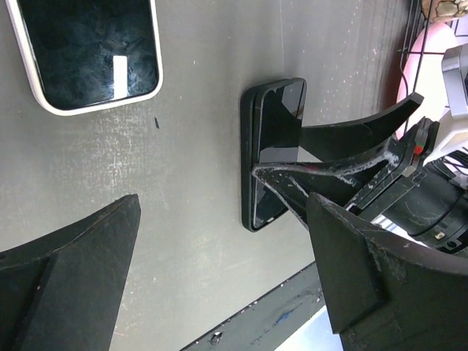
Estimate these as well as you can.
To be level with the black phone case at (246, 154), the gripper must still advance 0.108 m.
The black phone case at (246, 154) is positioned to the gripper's right.
